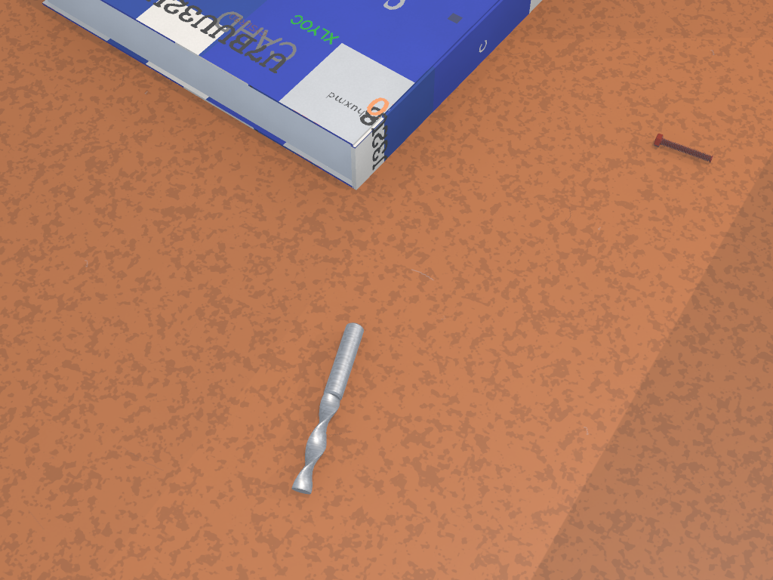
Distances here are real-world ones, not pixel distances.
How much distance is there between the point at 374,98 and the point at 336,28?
0.040 metres

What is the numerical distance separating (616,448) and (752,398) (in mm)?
52

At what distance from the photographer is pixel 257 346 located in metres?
0.432

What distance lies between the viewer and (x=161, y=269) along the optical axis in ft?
1.479

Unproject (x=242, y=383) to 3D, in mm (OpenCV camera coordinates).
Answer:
(-49, 32, 424)

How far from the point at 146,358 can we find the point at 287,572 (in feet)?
0.307

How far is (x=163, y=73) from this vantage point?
0.504m

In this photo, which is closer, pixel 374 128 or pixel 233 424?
pixel 233 424

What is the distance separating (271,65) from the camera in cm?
47.3

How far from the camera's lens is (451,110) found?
0.495m

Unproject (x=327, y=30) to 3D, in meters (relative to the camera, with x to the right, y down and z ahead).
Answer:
(-0.023, -0.101, 0.484)

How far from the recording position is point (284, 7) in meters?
0.491

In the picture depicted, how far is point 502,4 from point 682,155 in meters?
0.093

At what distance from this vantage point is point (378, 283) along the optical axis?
1.468 ft

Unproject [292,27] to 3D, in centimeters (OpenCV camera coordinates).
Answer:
(-3.7, -10.2, 48.5)

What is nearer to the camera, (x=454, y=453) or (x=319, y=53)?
(x=454, y=453)

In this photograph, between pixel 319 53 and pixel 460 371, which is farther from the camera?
pixel 319 53

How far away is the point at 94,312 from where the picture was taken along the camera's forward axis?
44.0cm

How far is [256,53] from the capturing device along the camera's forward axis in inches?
18.77

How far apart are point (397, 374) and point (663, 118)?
6.23 inches

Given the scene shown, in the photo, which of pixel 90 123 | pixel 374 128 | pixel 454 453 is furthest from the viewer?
pixel 90 123

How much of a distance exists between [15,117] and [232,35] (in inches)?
3.67

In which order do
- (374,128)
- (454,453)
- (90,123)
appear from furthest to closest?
(90,123) → (374,128) → (454,453)
